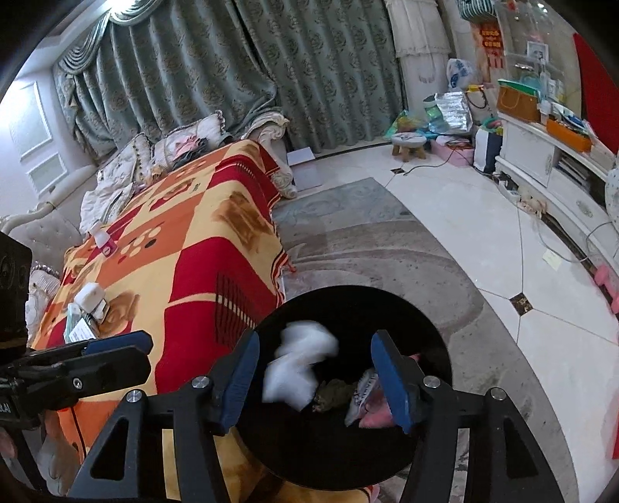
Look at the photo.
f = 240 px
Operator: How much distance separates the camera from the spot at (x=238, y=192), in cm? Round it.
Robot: About 52 cm from the camera.
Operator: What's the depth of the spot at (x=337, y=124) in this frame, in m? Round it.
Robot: I'd estimate 1.78 m.
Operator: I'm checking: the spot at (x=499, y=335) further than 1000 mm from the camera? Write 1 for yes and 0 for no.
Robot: 0
